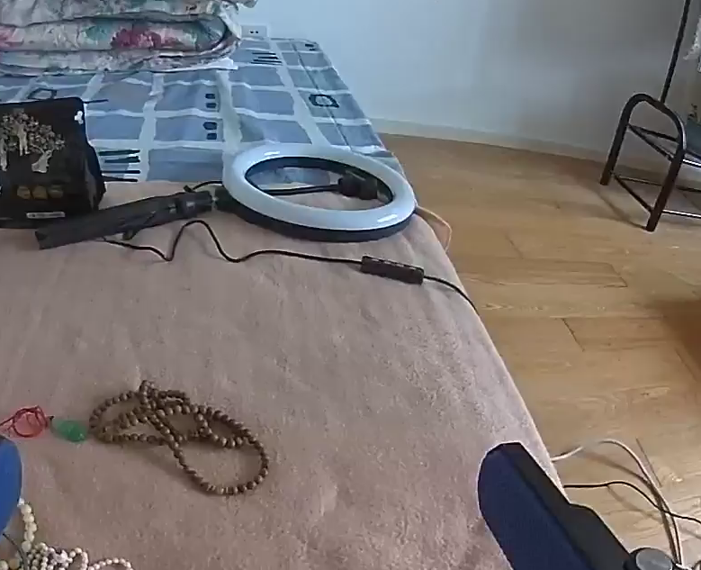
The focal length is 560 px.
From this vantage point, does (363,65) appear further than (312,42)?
Yes

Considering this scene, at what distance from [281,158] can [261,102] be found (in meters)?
0.336

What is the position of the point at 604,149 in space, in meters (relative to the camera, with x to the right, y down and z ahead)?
(1.061, -0.538, 2.061)

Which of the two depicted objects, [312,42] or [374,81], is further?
[374,81]

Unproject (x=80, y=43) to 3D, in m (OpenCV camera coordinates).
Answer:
(-0.579, -0.543, 1.038)

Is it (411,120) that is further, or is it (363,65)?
(411,120)

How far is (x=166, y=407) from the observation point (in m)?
0.393

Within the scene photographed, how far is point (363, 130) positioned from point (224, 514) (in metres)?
0.796

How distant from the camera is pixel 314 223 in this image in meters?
0.616

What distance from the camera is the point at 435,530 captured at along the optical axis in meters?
0.362

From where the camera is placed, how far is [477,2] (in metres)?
1.643

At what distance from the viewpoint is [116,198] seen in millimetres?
626

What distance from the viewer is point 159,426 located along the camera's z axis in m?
0.370

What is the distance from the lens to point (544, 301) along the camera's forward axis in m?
1.212

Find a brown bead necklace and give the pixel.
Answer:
(187,431)

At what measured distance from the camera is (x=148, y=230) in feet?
1.952

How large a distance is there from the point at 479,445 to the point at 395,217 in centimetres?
31.9

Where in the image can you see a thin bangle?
(26, 561)

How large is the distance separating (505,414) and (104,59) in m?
1.112
